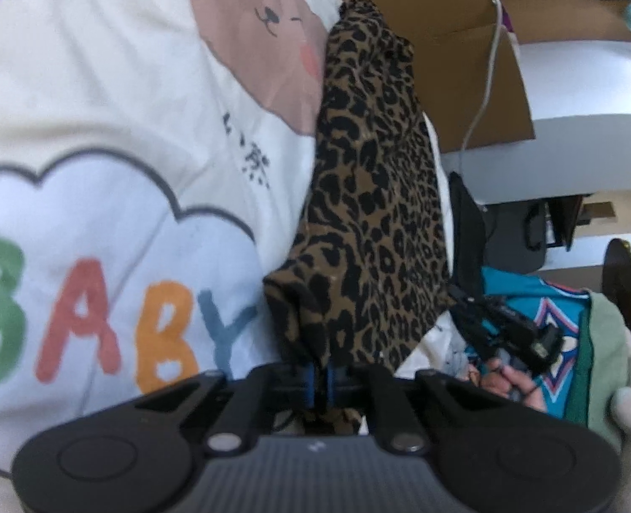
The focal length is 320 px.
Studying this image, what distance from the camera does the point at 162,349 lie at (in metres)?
0.101

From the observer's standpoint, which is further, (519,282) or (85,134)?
(519,282)

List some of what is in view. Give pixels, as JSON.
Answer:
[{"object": "leopard-print garment", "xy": [370, 214]}]

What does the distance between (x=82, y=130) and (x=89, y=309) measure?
65 mm

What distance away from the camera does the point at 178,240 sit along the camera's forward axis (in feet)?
0.382

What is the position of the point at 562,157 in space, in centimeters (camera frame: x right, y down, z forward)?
(52.5, -21.9, 47.4)

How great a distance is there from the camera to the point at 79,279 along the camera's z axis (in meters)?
0.080

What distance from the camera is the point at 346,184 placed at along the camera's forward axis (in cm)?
21.2

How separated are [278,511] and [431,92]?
572mm

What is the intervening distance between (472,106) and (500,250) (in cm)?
61.6

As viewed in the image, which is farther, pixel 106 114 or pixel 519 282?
pixel 519 282

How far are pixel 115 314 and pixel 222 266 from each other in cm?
5.2

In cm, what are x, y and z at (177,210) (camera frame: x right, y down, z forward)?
(-5.7, -1.9, 11.7)

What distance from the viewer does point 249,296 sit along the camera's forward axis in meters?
0.139

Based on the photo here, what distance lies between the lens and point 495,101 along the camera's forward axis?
0.419 meters

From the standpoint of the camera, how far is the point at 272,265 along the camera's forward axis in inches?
6.25

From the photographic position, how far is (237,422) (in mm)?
63
